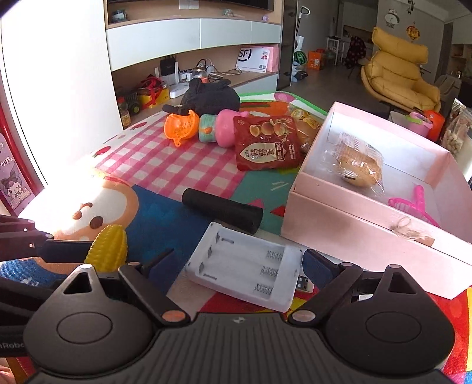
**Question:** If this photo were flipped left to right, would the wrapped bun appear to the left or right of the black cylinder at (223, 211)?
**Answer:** Left.

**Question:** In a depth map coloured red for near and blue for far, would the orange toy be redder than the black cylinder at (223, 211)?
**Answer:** No.

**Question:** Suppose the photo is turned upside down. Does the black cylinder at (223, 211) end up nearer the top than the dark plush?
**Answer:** Yes.

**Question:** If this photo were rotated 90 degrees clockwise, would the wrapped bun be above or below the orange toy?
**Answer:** Below.

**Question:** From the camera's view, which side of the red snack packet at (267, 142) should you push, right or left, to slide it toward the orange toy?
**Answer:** Right.

